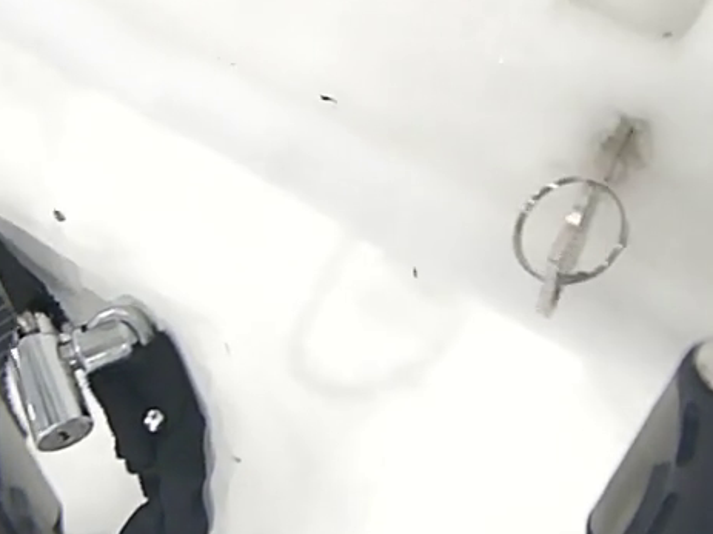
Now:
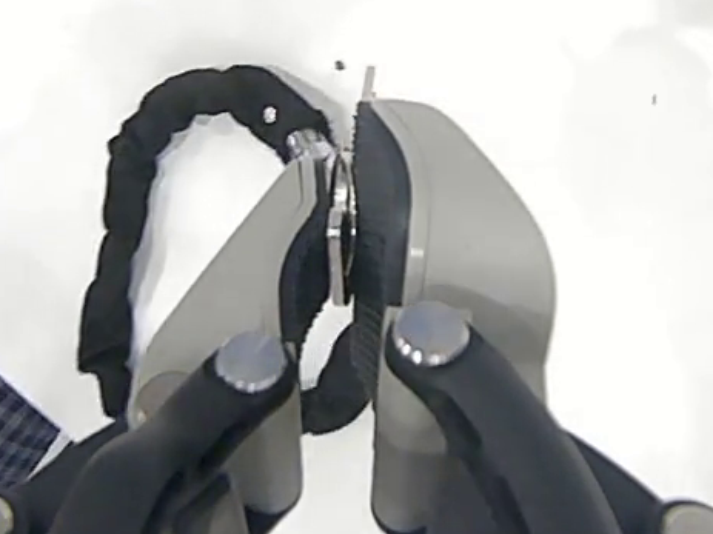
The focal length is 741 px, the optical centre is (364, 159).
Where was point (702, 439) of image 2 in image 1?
out of view
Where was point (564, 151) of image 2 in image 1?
[333, 325]
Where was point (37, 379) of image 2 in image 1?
out of view
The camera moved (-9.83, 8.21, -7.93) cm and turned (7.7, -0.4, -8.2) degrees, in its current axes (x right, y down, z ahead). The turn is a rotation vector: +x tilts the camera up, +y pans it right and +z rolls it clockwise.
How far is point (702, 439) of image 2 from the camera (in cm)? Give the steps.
Same point in image 1: out of view, so can't triangulate
Estimated depth: about 28.8 cm
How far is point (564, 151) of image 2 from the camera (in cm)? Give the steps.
Same point in image 1: (333, 325)
Lens distortion: small
Without the rotation = (333, 325) rotated by (-7.7, 0.4, 8.2) degrees = (305, 427)
Parallax in y = 427 - 151 = 276 px
Pixels from centre = 427 - 159 = 268 px
Depth = (focal length * move down - pixels from centre * move ahead) / parallax = (741 * 8.21 - 268 * (-7.93)) / 276 = (6083.61 - (-2125.24)) / 276 = 8208.85 / 276 = 29.7 cm
